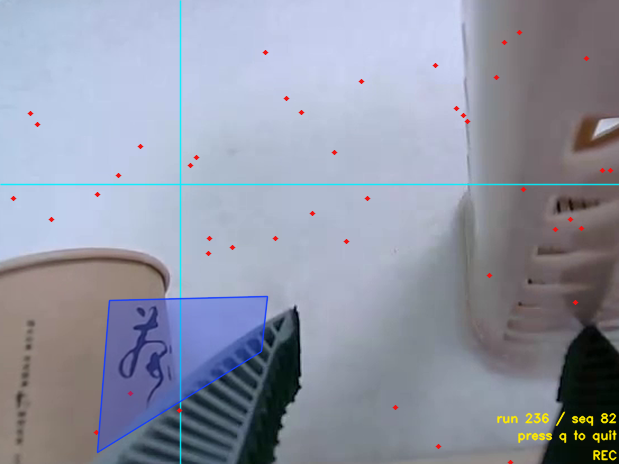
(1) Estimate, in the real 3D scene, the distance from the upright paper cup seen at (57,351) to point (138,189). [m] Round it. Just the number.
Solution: 0.11
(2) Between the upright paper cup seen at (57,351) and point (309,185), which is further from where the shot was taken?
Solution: point (309,185)
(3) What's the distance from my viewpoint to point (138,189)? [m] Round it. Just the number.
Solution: 0.24
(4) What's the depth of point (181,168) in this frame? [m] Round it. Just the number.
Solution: 0.24
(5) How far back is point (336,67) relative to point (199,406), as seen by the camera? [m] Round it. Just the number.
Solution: 0.14
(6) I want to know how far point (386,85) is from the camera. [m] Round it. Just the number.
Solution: 0.22
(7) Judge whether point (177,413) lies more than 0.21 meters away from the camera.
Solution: no
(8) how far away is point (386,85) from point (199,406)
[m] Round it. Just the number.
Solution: 0.17
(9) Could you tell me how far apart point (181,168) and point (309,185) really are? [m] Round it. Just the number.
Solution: 0.06
